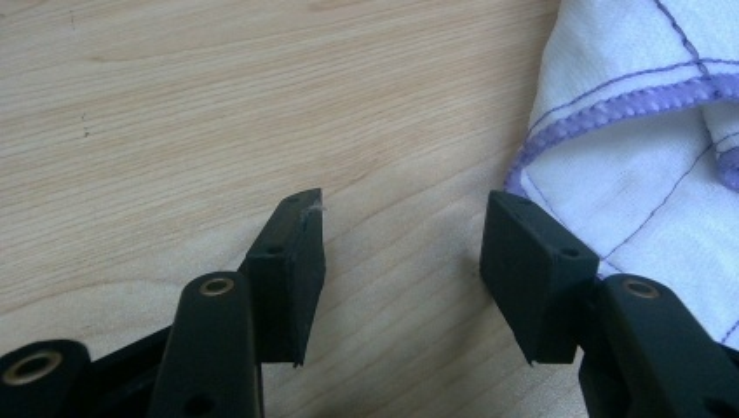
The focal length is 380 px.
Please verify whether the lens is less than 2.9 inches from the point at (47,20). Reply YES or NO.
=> NO
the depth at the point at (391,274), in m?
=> 0.108 meters
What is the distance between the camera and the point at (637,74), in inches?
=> 3.7 inches
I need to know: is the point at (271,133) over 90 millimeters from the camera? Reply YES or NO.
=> YES
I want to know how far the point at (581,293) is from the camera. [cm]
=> 6.8 centimeters
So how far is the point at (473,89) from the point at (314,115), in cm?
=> 6.1 centimeters
